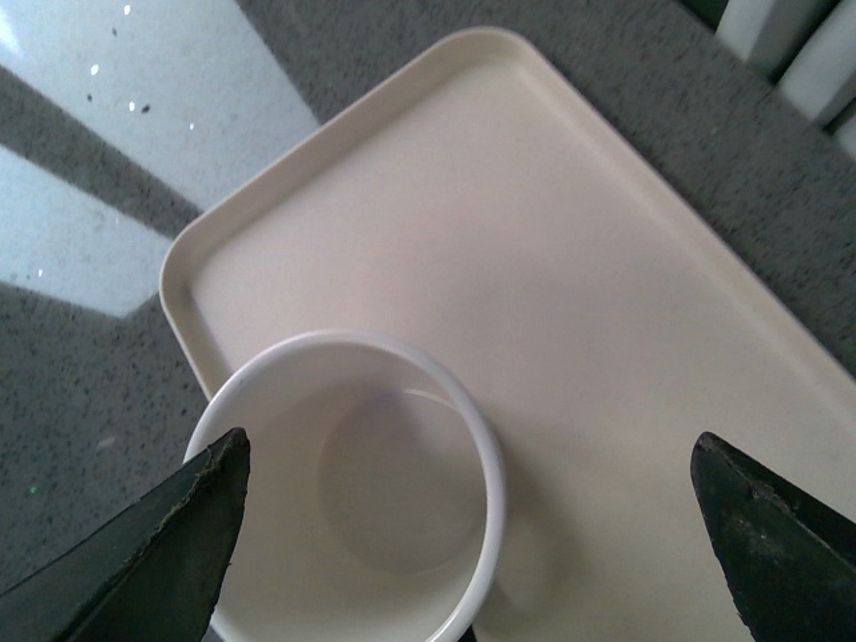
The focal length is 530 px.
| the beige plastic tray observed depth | 25.0 centimetres |
